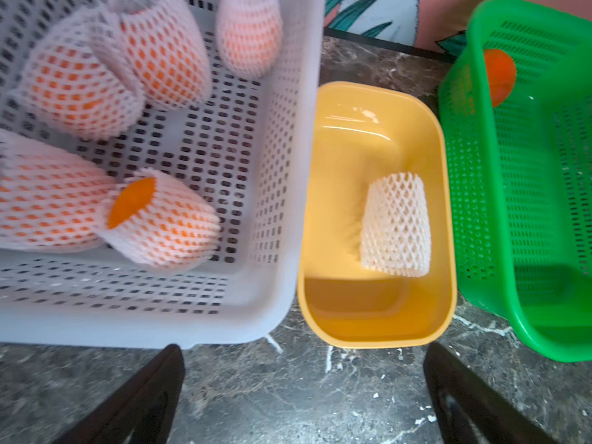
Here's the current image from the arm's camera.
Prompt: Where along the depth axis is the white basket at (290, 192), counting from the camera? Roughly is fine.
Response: 19 centimetres

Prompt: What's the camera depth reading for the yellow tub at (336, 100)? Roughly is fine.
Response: 27 centimetres

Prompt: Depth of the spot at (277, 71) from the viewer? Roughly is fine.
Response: 28 centimetres

